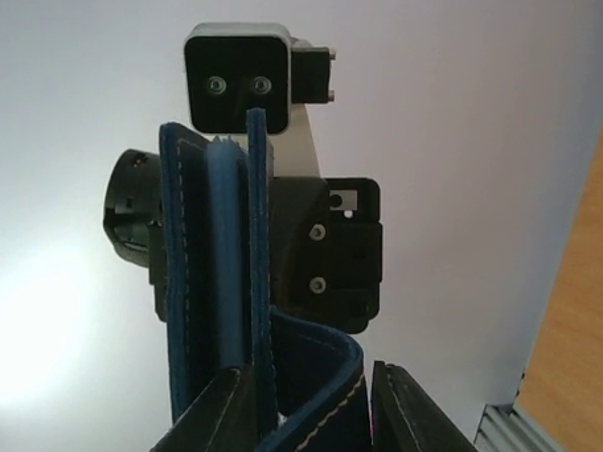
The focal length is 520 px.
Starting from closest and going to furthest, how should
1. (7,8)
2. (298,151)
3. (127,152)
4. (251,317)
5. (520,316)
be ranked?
(251,317) < (298,151) < (127,152) < (7,8) < (520,316)

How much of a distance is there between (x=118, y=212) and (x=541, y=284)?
0.760m

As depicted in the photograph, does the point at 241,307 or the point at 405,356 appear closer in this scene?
the point at 241,307

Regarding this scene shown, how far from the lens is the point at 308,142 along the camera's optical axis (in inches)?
9.21

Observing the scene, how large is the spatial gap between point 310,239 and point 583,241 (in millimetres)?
666

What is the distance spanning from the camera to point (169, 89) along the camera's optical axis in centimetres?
79.6

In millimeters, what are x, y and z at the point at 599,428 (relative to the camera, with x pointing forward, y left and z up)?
(616, -355, -242)

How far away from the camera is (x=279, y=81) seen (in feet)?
0.687

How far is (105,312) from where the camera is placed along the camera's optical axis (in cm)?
82.8

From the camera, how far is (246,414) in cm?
8.7

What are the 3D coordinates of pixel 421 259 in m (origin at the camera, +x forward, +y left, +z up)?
(0.847, -0.195, -0.055)

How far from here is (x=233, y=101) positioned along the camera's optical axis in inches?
8.40

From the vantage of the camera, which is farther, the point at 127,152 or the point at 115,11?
the point at 115,11

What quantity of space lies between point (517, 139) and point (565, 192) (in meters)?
0.120

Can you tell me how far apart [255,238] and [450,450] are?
0.056 m

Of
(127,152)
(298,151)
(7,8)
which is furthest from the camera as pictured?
(7,8)

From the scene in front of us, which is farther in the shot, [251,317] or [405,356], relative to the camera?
[405,356]

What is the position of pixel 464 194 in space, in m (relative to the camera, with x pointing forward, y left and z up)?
(0.838, -0.265, 0.051)

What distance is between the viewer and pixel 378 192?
235 mm

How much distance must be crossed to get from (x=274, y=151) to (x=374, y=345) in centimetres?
68.2

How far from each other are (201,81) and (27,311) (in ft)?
2.462

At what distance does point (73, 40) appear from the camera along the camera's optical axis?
781 millimetres

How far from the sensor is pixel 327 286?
0.715ft
